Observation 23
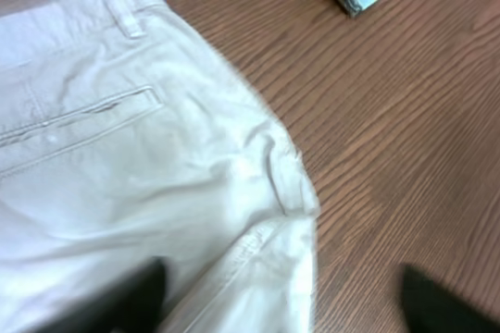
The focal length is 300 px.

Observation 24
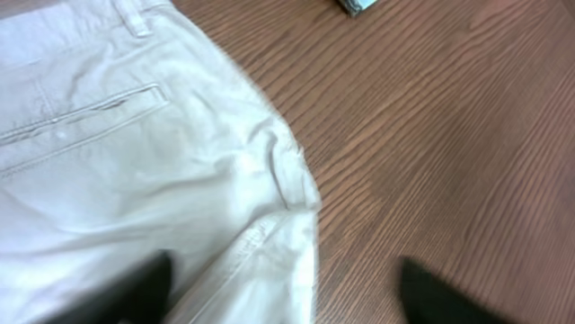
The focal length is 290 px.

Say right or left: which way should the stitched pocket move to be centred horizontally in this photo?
right
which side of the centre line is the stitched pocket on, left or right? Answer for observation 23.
left
